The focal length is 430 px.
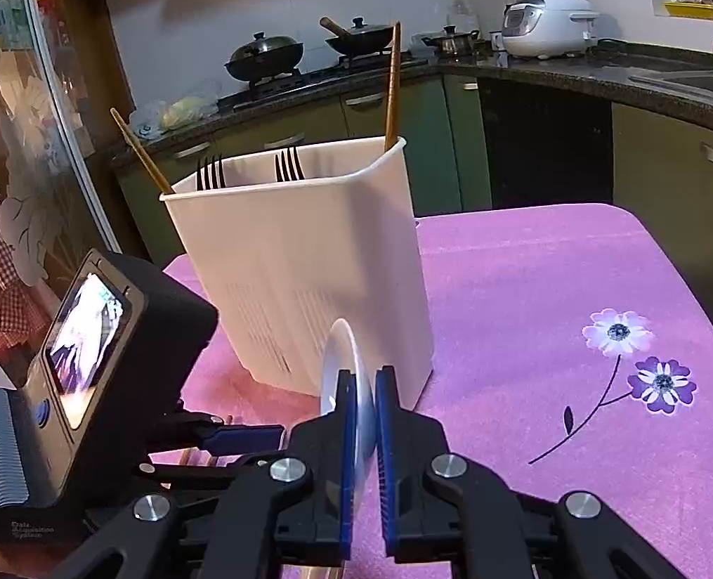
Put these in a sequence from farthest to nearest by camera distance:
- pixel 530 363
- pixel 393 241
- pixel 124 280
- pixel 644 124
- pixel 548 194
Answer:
pixel 548 194 → pixel 644 124 → pixel 530 363 → pixel 393 241 → pixel 124 280

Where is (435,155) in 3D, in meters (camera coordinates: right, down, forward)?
(0.312, -0.525, 1.627)

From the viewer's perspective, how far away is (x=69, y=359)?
13.4 cm

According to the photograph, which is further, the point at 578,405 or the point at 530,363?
the point at 530,363

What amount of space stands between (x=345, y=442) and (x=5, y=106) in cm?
121.2

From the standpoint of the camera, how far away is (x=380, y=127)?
59.91 inches

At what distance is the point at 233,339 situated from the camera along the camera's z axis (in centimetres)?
29.3

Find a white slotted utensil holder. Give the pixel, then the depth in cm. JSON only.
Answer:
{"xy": [306, 266], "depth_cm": 21.4}

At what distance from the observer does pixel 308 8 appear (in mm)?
1708

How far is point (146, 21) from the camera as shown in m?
1.56

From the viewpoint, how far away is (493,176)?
138.8 cm

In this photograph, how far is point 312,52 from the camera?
1.81 metres

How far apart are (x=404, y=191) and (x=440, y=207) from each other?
160.0cm

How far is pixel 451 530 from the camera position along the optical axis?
6.8 cm

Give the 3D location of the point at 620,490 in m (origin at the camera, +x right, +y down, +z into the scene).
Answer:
(0.138, 0.106, 0.178)

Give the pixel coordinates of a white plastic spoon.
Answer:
[338,354]

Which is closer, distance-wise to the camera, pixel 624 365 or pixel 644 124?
pixel 624 365

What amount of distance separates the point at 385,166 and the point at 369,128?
1.43 metres

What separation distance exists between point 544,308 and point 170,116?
1638 mm
